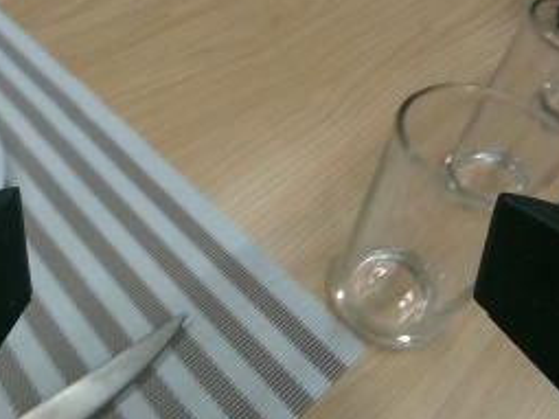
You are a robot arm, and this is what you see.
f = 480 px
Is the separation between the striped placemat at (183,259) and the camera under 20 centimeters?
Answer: No.
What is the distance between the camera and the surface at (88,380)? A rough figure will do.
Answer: 20 centimeters.
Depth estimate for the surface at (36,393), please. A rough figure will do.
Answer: 20 centimeters.
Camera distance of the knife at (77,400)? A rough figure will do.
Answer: 20 centimeters.
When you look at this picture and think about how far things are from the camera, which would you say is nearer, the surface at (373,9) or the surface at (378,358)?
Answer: The surface at (378,358).
